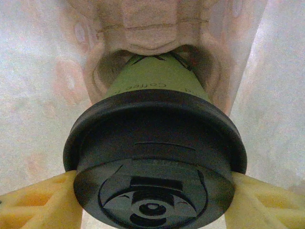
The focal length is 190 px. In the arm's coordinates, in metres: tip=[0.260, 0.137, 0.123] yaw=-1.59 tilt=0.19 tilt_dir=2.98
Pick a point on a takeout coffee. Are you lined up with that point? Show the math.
Takeout coffee: pixel (155, 143)
Where the gripper would land: (154, 181)
Error right in the picture ≈ 0.000 m
Error up in the picture ≈ 0.038 m
Picture right, in the arm's axes = (cos(yaw), sin(yaw)) = (cos(-1.59), sin(-1.59)) = (-0.019, -1.000)
Picture up, in the arm's axes = (-sin(yaw), cos(yaw)) = (1.000, -0.019)
Move = error right * picture right + error up * picture up = 0.000 * (-0.019, -1.000) + 0.038 * (1.000, -0.019) = (0.038, -0.001) m
New position = tip + move = (0.260, 0.137) + (0.038, -0.001) = (0.298, 0.136) m
Distance to move = sqrt(0.038^2 + (-0.001)^2) = 0.038 m
Lined up (within 0.02 m)? 0.038 >= 0.02, so no
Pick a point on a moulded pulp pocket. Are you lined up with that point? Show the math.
Moulded pulp pocket: pixel (152, 43)
Where the gripper would land: (154, 181)
Error right in the picture ≈ -0.003 m
Error up in the picture ≈ 0.046 m
Picture right, in the arm's axes = (cos(yaw), sin(yaw)) = (cos(-1.59), sin(-1.59)) = (-0.019, -1.000)
Picture up, in the arm's axes = (-sin(yaw), cos(yaw)) = (1.000, -0.019)
Move = error right * picture right + error up * picture up = -0.003 * (-0.019, -1.000) + 0.046 * (1.000, -0.019) = (0.046, 0.002) m
New position = tip + move = (0.260, 0.137) + (0.046, 0.002) = (0.306, 0.139) m
Distance to move = sqrt(0.046^2 + 0.002^2) = 0.046 m
Lined up (within 0.02 m)? 0.046 >= 0.02, so no
